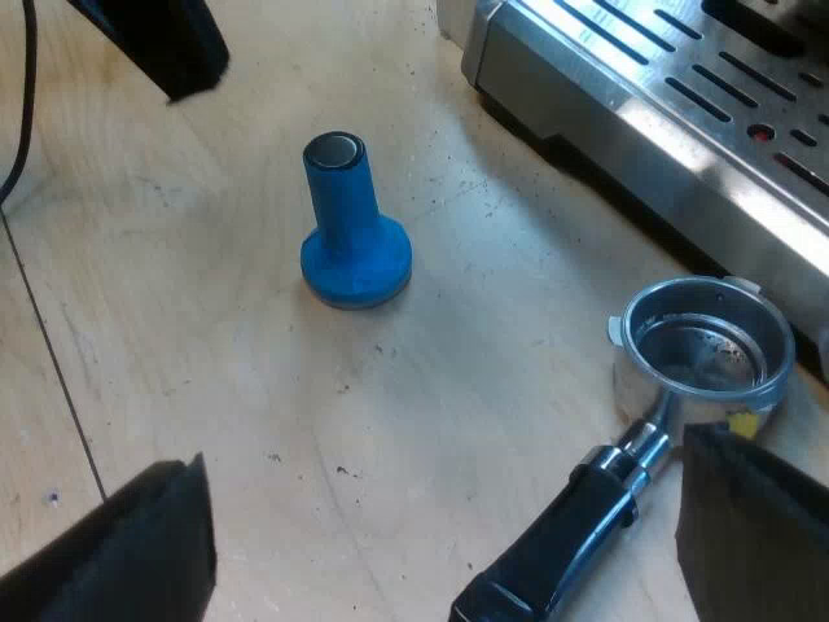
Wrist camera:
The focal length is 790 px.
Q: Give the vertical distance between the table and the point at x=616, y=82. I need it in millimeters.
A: about 57 millimetres
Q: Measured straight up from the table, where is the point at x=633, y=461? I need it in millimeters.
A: about 23 millimetres
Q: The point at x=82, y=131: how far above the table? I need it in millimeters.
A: about 0 millimetres
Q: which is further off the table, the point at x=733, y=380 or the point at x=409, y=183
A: the point at x=733, y=380
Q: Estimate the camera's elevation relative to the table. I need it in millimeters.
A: about 273 millimetres
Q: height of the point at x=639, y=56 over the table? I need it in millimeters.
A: about 57 millimetres
